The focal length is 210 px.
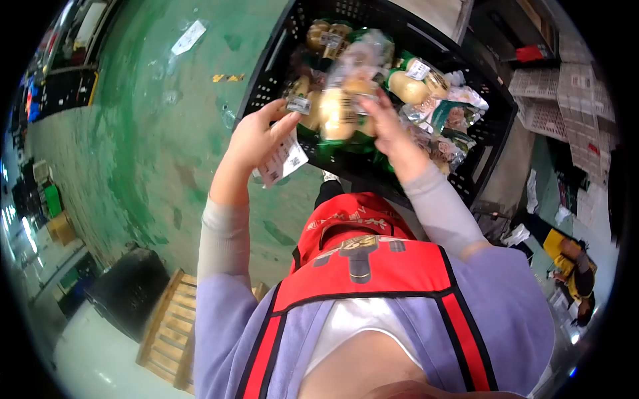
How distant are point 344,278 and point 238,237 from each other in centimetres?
17.0

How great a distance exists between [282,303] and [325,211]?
1.749 ft

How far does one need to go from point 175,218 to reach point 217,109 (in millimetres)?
993

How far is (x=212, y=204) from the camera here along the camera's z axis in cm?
27.3

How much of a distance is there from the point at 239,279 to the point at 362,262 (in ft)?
0.643

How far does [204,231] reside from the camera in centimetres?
28.3

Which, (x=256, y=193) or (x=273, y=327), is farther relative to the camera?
(x=256, y=193)

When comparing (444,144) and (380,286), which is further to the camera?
(444,144)

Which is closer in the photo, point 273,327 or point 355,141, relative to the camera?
point 273,327

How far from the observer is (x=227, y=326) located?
20.3 centimetres

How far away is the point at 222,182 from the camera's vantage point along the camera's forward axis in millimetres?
267

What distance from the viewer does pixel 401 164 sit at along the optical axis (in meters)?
0.336

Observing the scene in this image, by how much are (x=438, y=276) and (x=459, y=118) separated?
1.321 feet

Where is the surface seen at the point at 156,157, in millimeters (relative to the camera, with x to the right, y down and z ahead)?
(-1222, -304, 1255)

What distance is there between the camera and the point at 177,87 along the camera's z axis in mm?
1047

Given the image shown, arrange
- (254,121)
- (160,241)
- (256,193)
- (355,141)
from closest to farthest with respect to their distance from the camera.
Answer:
(254,121), (355,141), (256,193), (160,241)

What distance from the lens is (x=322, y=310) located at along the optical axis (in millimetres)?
195

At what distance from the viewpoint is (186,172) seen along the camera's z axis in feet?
4.256

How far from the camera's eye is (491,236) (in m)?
1.082

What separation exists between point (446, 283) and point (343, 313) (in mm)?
120

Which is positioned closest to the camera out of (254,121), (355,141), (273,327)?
(273,327)

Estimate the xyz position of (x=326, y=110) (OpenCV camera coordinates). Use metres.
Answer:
(0.026, -0.143, 0.323)

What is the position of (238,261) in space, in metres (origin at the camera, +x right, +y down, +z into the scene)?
(-0.117, 0.105, 0.304)
